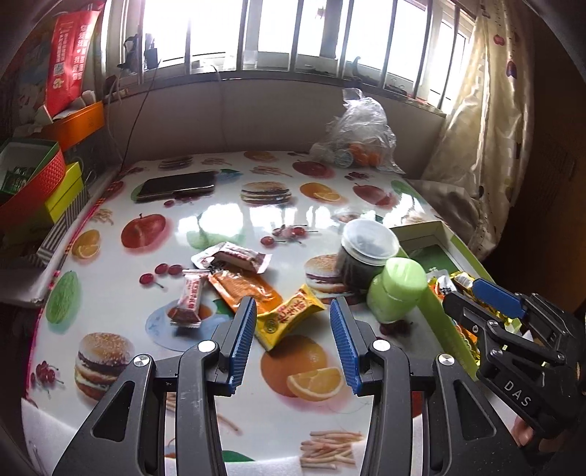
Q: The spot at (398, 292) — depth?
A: 200 mm.
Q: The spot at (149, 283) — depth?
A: 239 mm.
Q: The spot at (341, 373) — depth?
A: 192 mm.
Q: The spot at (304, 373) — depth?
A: 190 mm.
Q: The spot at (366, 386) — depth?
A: 65 mm.
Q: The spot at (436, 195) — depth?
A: 616 mm.
